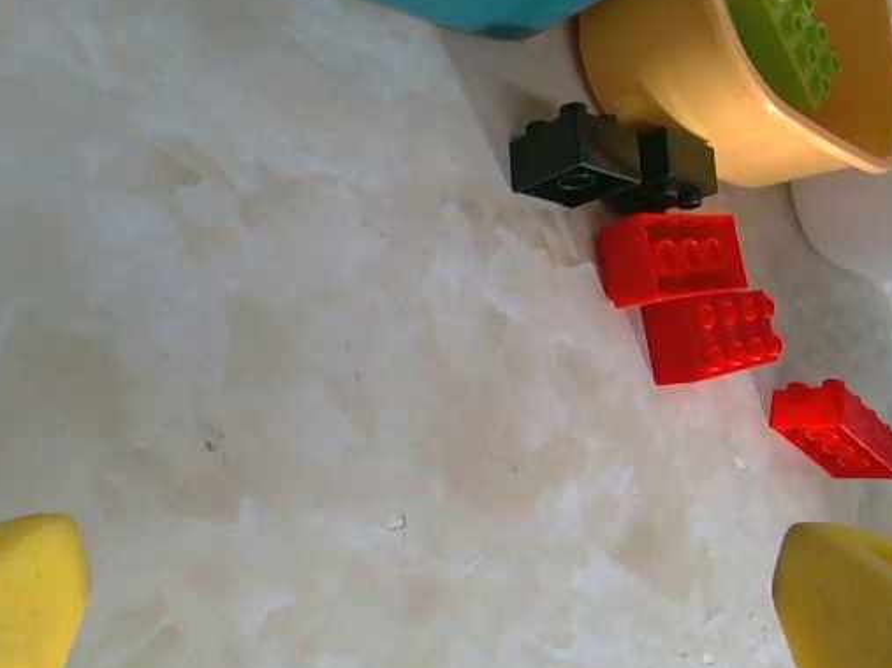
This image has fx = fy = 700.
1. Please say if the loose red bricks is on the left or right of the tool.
right
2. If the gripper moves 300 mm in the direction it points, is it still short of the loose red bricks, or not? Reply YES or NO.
NO
